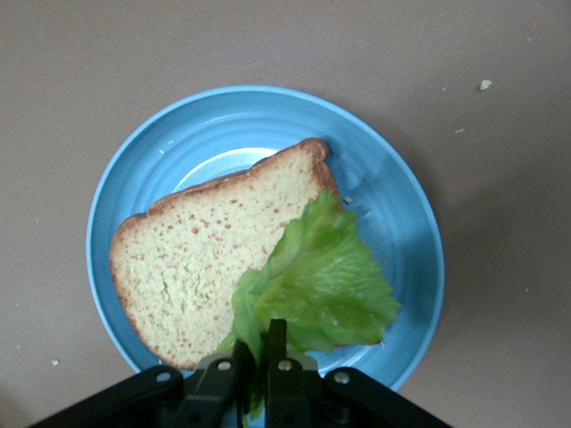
viewer distance to the spot at (63, 271) (centimetres) = 25
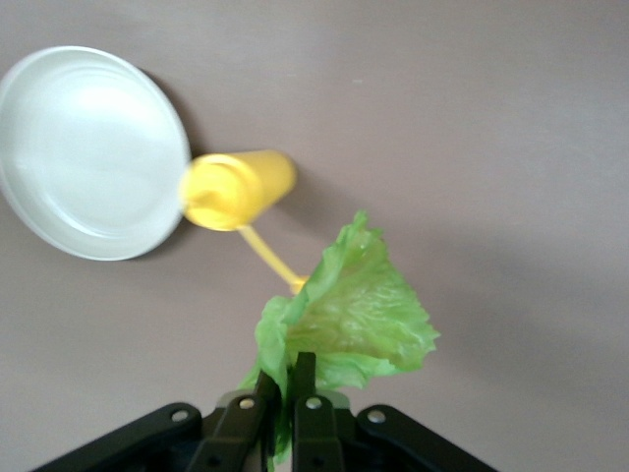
viewer distance to the spot at (31, 54) (centimetres) = 36
